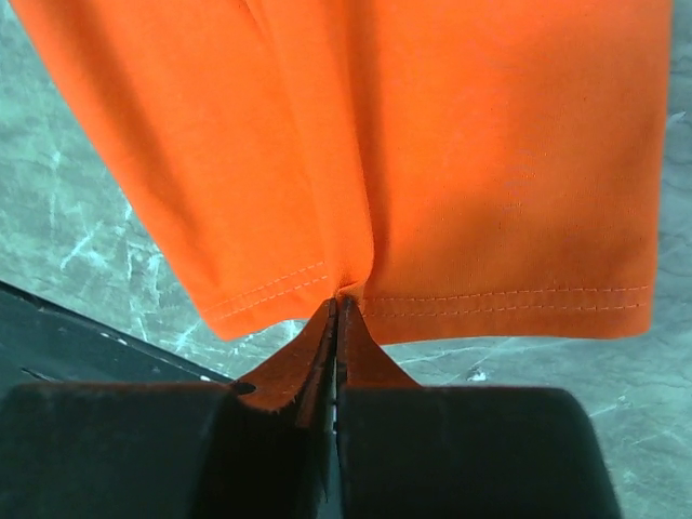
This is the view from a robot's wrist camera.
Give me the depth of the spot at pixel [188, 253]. 18.1 cm
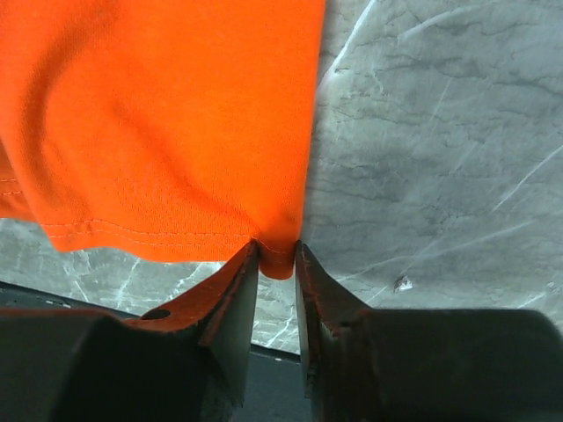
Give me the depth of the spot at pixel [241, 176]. 13.0 cm
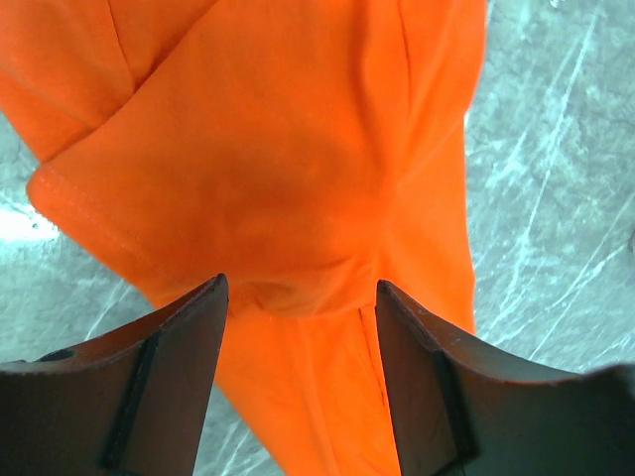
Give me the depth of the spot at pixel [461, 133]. 23.9 cm
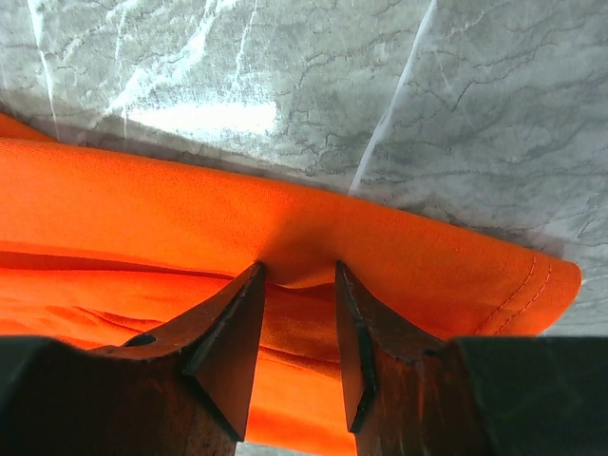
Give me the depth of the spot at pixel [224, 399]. 8.7 cm
